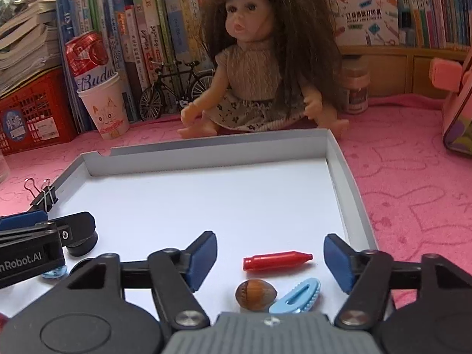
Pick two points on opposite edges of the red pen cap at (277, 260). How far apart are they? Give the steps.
Physical span ≈ 4.6 cm
Edges: (243, 264), (312, 257)
Apparent span = √((312 − 243)² + (264 − 257)²) = 69 px
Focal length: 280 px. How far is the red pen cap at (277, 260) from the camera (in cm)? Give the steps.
Depth = focal length × physical span ÷ apparent span = 280 × 4.6 ÷ 69 = 18.7 cm
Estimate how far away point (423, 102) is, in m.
0.40
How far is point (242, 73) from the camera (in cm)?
35.7
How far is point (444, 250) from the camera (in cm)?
17.4
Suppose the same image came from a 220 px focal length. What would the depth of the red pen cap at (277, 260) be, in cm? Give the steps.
Depth = focal length × physical span ÷ apparent span = 220 × 4.6 ÷ 69 = 14.7 cm
